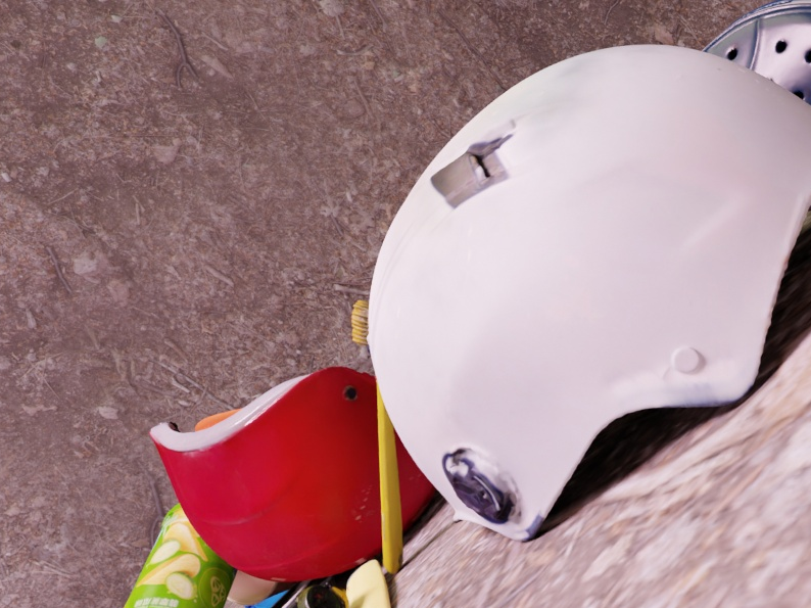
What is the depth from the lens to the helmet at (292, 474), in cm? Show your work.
Edge pixels: (196, 530), (399, 443)
Real size across the line of sight ~ 16.7 cm
Size in pixels = sqrt((399 - 196)**2 + (530 - 443)**2) = 221 px
Focal length ~ 940 px
Distance from the camera = focal length * real size / size in pixels = 940 * 16.7 / 221 = 71.0 cm
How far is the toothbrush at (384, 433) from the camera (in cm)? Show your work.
Edge pixels: (361, 299), (398, 571)
Real size across the line of sight ~ 15.4 cm
Size in pixels = sqrt((398 - 361)**2 + (571 - 299)**2) = 275 px
Distance from the camera = focal length * real size / size in pixels = 940 * 15.4 / 275 = 52.6 cm
